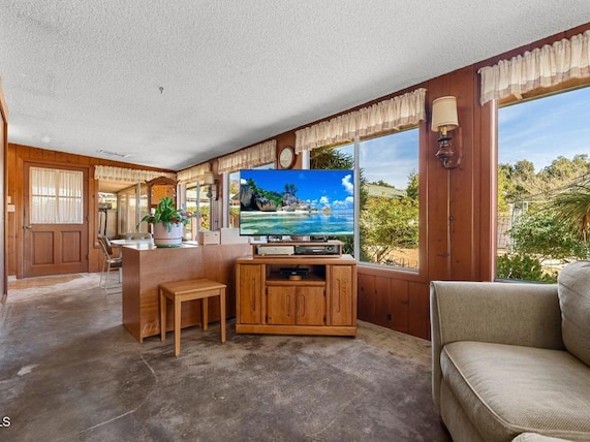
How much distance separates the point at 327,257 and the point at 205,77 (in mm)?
1892

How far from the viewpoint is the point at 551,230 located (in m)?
2.12

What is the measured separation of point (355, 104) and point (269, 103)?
91cm

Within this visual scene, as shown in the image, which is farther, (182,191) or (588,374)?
(182,191)

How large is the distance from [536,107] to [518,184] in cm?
56

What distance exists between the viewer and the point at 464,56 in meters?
2.22

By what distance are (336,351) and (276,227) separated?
117cm

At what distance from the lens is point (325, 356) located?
2.23 m

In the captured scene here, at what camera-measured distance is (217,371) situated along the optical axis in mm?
2003

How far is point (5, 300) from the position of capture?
359 cm

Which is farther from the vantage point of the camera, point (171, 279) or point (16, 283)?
point (16, 283)

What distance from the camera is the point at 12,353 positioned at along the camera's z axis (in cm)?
223

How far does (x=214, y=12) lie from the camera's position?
1.80 metres

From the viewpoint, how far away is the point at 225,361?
214cm

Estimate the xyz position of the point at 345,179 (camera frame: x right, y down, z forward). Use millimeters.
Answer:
(467, -385, 2771)

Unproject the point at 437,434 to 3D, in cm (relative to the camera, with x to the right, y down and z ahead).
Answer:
(68, 101, 142)

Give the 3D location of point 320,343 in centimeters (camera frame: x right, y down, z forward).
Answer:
(21, 101, 247)

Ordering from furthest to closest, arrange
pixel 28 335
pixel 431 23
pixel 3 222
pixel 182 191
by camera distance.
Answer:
pixel 182 191
pixel 3 222
pixel 28 335
pixel 431 23

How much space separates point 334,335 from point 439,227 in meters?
1.28

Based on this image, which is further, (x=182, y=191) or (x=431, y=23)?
(x=182, y=191)

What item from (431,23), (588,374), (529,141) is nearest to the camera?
(588,374)

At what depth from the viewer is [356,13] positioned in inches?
69.8

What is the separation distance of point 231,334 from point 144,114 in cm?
264
